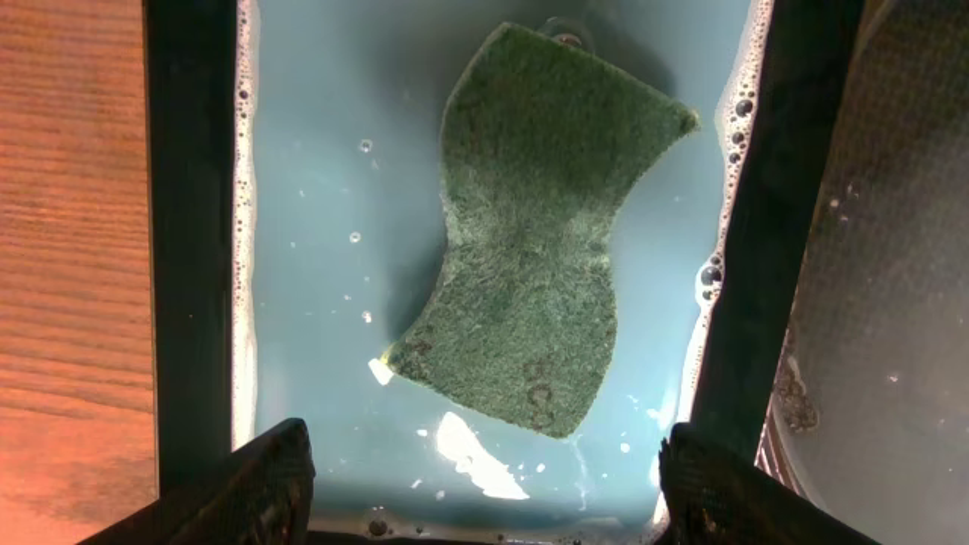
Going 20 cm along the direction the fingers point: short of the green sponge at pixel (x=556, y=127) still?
no
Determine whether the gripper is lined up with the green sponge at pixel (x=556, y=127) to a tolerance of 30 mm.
no
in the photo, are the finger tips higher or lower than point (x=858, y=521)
higher
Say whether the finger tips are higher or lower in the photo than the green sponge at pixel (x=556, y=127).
lower
